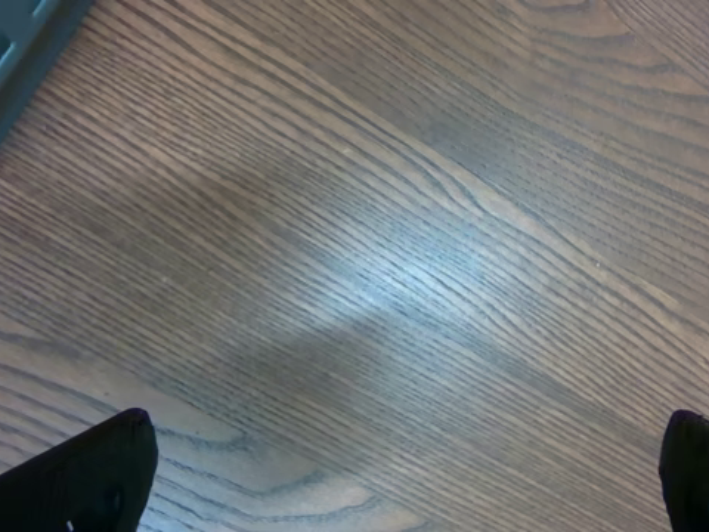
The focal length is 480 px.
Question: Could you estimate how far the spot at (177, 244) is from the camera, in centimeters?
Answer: 22 centimeters

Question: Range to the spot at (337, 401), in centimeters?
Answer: 23 centimeters

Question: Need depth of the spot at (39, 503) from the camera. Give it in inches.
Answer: 3 inches

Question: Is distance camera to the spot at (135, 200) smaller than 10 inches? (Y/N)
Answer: Y

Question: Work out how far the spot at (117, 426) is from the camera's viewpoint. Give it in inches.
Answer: 3 inches

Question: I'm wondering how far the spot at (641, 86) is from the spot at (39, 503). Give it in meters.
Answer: 0.31 meters

